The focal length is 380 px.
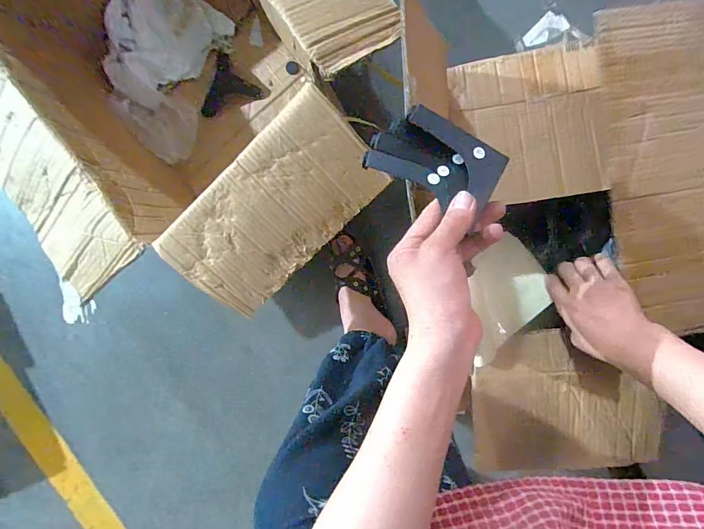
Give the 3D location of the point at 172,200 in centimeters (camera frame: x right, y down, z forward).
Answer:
(-32.6, -11.5, 74.4)

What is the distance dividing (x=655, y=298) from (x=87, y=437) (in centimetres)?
116.7

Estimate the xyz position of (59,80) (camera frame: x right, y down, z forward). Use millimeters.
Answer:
(-480, -303, 697)

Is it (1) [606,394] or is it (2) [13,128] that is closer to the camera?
(1) [606,394]

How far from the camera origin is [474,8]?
28.48 inches

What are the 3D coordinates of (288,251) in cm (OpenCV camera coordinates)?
(-9.1, -1.8, 57.7)

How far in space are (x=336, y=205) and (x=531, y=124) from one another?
29.3 centimetres

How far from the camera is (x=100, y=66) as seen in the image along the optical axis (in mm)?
761

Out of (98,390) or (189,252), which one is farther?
(98,390)

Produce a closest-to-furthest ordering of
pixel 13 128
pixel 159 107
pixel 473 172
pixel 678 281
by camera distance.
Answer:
pixel 473 172, pixel 678 281, pixel 13 128, pixel 159 107

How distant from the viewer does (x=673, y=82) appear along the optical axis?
41.6cm

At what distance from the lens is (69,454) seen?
92.3 centimetres

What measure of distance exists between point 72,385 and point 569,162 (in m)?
1.123

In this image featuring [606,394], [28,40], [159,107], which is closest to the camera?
[606,394]

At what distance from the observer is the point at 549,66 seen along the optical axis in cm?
52.3

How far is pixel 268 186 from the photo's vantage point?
21.40 inches

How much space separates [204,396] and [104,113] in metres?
0.602

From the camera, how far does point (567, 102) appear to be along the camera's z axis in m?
0.510

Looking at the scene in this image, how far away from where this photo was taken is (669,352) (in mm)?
328

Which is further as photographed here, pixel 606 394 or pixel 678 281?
pixel 606 394

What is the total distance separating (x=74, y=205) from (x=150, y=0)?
1.543ft

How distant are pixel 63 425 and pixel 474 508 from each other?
1.025m

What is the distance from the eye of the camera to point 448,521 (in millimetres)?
284
